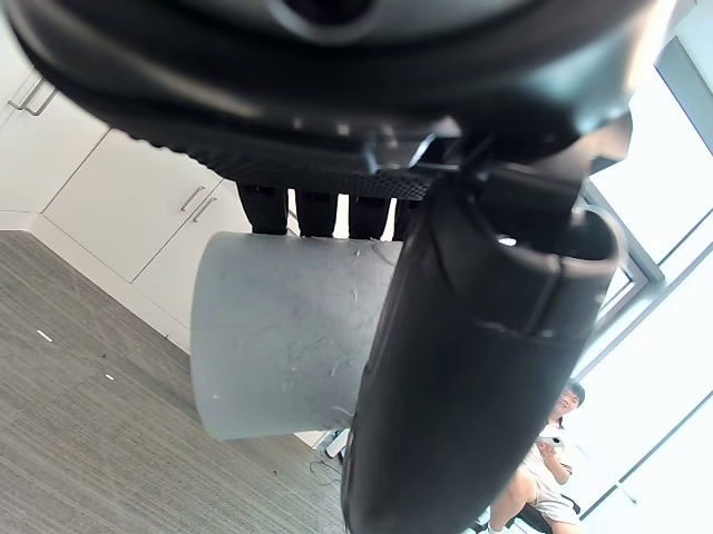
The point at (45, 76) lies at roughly 1.9 inches from the camera.
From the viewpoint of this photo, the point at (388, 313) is 2.8 inches away.
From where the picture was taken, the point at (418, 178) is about 2.9 inches away.
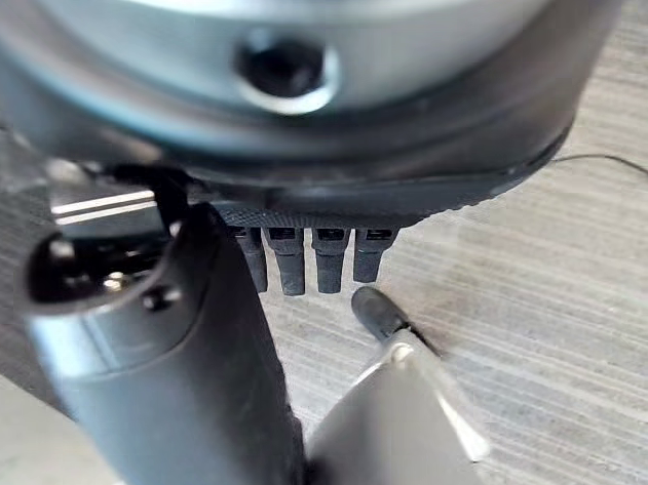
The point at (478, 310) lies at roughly 22.7 inches from the camera.
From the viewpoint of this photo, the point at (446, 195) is 2.9 inches away.
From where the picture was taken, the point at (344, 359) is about 24.6 inches away.
